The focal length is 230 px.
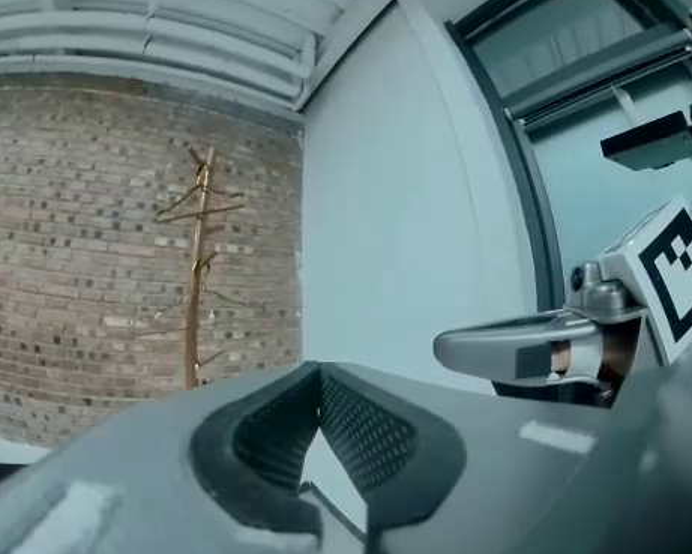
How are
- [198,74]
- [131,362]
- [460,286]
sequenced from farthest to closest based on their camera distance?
[198,74] > [131,362] > [460,286]

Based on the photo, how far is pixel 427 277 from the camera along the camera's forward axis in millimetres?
699

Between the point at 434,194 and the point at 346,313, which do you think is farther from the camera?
the point at 346,313

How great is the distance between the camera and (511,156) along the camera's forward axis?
2.159 ft

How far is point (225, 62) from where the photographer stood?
81.1 cm

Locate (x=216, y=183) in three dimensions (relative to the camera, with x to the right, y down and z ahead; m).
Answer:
(-0.715, -0.519, 1.062)

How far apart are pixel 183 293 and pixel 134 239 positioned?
36.7 cm

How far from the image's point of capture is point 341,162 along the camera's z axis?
3.527 feet

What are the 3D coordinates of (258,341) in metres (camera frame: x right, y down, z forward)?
(-0.466, 0.361, 1.155)

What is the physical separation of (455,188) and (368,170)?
0.426 m

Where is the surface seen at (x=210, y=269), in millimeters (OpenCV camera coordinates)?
(-688, -29, 1025)

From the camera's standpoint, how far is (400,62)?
74.5cm

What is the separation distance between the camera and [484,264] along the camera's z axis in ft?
1.837

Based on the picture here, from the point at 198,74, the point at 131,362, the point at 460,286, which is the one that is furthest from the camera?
the point at 198,74

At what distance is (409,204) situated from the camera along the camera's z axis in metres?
0.756

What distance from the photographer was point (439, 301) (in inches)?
26.07

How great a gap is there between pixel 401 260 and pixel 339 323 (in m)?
0.428

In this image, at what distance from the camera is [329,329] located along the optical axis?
109.0 cm

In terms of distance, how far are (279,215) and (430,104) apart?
3.245 feet

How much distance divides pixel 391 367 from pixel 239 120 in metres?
1.628

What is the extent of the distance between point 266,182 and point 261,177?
0.040 m

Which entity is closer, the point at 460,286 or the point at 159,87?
the point at 460,286

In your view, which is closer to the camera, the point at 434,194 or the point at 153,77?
the point at 434,194
